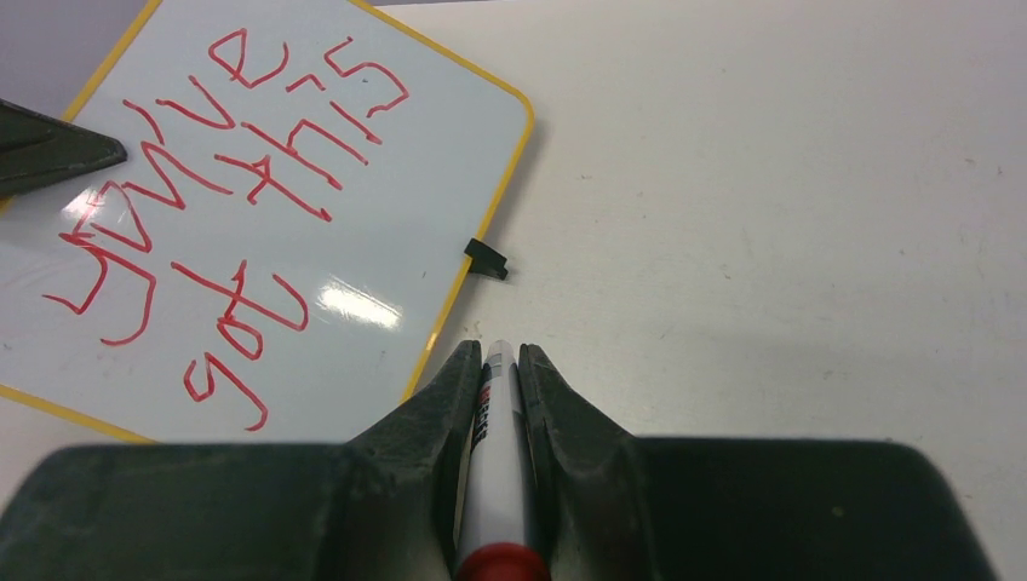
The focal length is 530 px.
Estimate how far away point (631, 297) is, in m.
0.374
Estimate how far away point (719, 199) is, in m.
0.384
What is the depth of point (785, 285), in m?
0.346
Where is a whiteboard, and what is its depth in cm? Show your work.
Position in the image: (233, 272)
Endpoints: (114, 167), (443, 318)
Span in the image = √((443 − 114)² + (318 − 167)²) = 362 px
True span ≈ 24.0 cm
Depth = focal length × true span ÷ span in the image = 530 × 24.0 ÷ 362 = 35.1 cm
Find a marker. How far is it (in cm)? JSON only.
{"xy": [497, 556], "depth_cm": 7.1}
